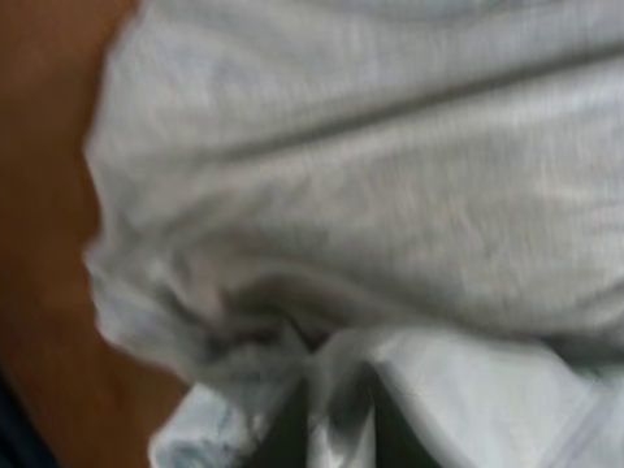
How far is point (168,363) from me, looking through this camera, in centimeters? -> 20.1 cm.
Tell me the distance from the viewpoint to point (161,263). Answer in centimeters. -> 19.8 cm.
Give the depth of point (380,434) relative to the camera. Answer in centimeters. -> 6.5 cm.
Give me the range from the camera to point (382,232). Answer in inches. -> 7.0 in.
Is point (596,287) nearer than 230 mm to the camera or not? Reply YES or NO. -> YES.
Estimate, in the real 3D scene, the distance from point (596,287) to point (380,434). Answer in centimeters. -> 14.4 cm.
